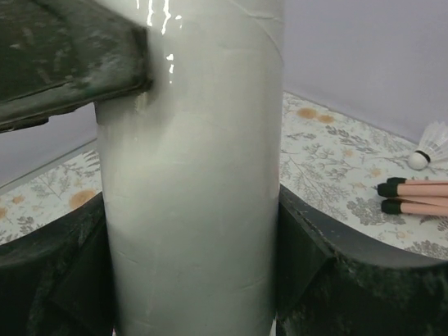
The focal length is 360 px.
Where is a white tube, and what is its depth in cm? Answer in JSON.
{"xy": [188, 135], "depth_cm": 8.8}
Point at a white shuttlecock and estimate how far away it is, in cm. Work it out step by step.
Pixel: (441, 143)
Opposite edges: (426, 127), (439, 159)
Apparent size = sqrt((439 - 426)^2 + (159 - 127)^2) = 35 px
True size ≈ 5.6 cm
Distance from the camera = focal length * true size / apparent size = 360 * 5.6 / 35 = 57.6 cm
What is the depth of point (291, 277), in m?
0.098
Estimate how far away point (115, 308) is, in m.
0.108
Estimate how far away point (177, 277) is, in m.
0.096
